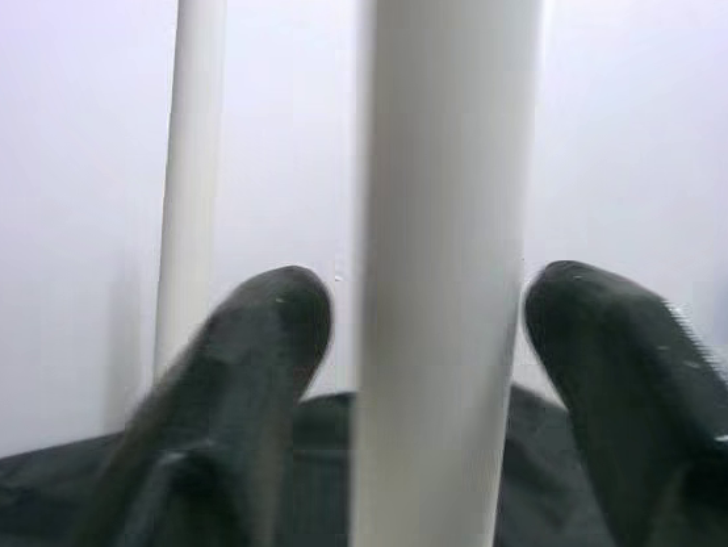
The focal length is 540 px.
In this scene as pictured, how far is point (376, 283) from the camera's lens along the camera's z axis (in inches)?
3.69

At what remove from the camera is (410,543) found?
3.83 inches

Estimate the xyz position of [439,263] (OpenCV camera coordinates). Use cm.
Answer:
(1.2, -0.2, 8.7)

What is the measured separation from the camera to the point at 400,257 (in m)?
0.089

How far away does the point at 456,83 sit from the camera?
80mm

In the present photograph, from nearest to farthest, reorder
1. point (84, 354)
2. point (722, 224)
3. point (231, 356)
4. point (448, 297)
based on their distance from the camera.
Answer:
1. point (231, 356)
2. point (448, 297)
3. point (84, 354)
4. point (722, 224)

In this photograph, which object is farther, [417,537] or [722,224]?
[722,224]

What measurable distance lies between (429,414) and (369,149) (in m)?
0.046

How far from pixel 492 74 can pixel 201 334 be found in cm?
5.7

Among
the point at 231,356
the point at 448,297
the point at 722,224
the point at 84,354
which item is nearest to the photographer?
the point at 231,356

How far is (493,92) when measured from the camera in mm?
81

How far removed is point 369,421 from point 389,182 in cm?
4.3

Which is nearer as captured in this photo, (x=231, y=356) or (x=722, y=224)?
(x=231, y=356)

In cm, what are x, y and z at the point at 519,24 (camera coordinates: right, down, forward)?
(2.4, -3.8, 8.0)

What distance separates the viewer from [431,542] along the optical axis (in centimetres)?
9.7

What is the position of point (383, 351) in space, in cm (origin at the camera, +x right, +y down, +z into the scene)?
(0.3, 1.4, 9.4)

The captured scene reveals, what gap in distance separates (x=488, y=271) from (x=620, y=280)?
2.0cm

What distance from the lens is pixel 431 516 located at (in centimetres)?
9.6

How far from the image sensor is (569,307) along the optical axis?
0.081 meters

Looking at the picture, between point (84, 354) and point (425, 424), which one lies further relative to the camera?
point (84, 354)

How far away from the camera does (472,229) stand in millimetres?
86

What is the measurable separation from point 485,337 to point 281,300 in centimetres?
3.5

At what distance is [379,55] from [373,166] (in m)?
0.017
